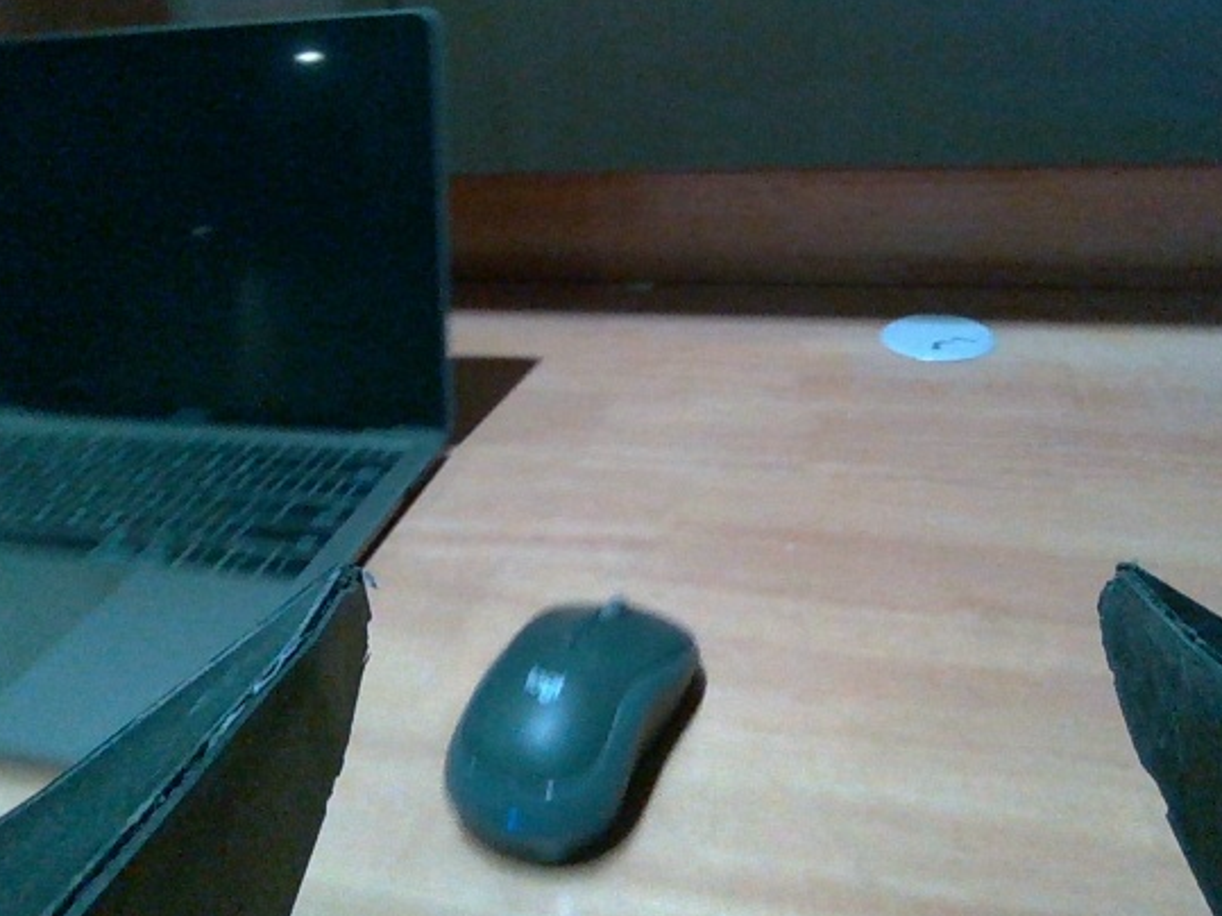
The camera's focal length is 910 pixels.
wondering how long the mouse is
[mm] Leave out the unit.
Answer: 82
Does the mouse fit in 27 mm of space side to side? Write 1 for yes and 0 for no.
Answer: 0
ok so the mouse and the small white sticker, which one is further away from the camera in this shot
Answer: small white sticker
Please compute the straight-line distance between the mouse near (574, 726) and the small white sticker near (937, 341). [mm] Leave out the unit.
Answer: 380
